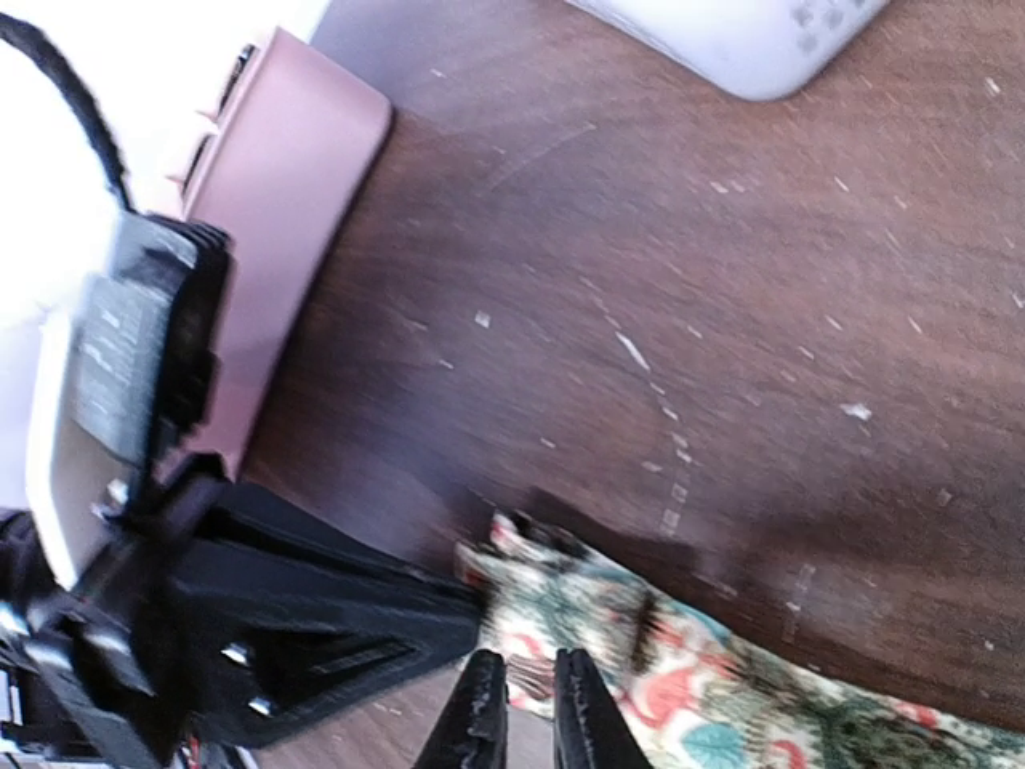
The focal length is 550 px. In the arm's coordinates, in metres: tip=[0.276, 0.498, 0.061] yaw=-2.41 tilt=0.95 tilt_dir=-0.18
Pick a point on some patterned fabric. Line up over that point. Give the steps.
Patterned fabric: pixel (707, 697)
Spot straight below the gripper: (618, 646)
Gap right in the picture ≈ 0.020 m
Gap up in the picture ≈ -0.014 m
Picture right, in the arm's axes = (cos(yaw), sin(yaw)) = (cos(-2.41), sin(-2.41)) = (-0.744, -0.668)
Picture up, in the arm's axes = (-sin(yaw), cos(yaw)) = (0.668, -0.744)
Move = gap right × picture right + gap up × picture up = 0.020 × (-0.744, -0.668) + (-0.014) × (0.668, -0.744) = (-0.024, -0.003) m
Target = tip + move = (0.276, 0.498) + (-0.024, -0.003) = (0.252, 0.495) m
Distance to move = √((-0.024)² + (-0.003)²) = 0.024 m
Already lined up (within 0.02 m)? 0.024 ≥ 0.02, so no
